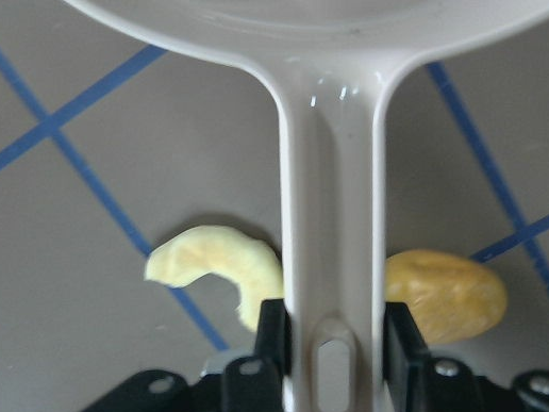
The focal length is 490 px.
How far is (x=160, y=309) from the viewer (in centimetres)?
35.7

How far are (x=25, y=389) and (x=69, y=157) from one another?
18.4 centimetres

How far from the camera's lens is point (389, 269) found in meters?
0.307

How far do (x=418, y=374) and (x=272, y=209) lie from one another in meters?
0.233

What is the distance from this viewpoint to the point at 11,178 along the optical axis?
0.343 metres

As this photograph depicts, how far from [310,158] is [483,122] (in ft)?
0.704

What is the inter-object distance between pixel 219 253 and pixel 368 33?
0.200 m

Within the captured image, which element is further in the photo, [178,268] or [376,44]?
[178,268]

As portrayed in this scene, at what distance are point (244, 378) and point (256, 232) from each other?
0.239 metres

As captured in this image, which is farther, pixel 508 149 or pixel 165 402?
pixel 508 149

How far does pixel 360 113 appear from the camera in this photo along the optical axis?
0.144m

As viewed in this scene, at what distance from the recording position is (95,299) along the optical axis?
35.9 centimetres

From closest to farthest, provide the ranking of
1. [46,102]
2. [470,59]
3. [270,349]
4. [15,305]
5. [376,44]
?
[270,349] < [376,44] < [470,59] < [46,102] < [15,305]

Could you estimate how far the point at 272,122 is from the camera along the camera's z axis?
32.4cm

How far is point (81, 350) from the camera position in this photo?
1.205ft

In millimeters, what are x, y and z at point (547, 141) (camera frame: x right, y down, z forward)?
(179, -43, 316)

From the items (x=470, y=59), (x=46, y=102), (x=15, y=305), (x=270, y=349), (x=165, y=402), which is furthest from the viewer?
(x=15, y=305)

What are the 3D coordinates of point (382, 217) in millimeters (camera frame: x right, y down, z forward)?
(32, 4, 147)

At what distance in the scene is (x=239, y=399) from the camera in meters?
0.095

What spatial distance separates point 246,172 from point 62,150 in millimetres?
124

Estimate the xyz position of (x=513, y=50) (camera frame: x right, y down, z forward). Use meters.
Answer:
(0.151, -0.098, 0.307)

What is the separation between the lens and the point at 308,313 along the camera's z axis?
0.494 ft

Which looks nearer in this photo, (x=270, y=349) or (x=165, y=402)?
(x=165, y=402)
